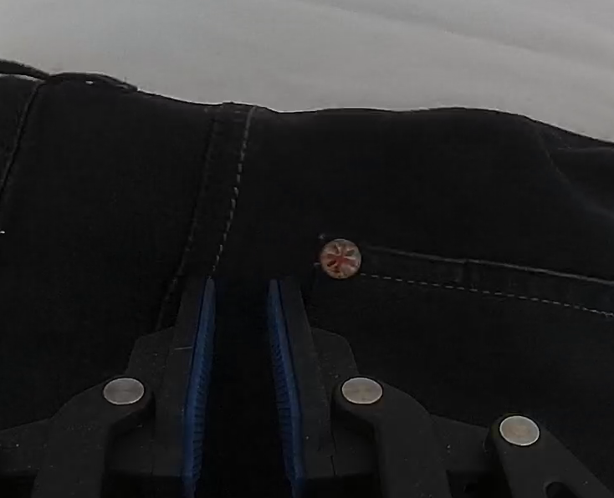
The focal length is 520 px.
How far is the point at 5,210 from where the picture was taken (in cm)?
14.7

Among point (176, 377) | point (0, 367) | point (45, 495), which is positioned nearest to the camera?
point (45, 495)

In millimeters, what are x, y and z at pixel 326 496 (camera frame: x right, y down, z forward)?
(4, 41, 80)

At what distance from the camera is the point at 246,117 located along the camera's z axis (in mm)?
169

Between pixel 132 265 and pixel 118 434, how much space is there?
0.076 meters

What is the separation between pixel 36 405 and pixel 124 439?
0.226ft

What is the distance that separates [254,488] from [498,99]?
7.92 inches

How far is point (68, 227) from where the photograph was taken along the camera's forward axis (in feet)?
0.489

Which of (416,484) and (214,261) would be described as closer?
(416,484)

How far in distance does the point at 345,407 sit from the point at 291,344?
0.074 ft

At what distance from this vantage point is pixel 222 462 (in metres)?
0.121

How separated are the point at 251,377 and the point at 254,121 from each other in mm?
85

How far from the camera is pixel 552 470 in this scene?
0.237ft

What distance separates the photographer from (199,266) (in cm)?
14.5

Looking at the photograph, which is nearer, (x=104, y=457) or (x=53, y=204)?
(x=104, y=457)

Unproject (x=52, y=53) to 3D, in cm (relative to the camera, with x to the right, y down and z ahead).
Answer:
(-12.1, -9.1, 21.5)

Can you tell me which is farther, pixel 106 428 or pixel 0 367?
pixel 0 367

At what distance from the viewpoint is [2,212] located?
14.7cm

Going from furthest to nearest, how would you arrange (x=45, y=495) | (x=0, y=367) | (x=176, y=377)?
(x=0, y=367)
(x=176, y=377)
(x=45, y=495)

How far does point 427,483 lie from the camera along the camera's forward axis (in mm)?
69

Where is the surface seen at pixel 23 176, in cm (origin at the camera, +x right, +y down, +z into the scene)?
(-9.2, -2.2, 15.1)

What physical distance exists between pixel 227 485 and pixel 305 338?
46 mm

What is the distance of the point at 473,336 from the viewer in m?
0.145
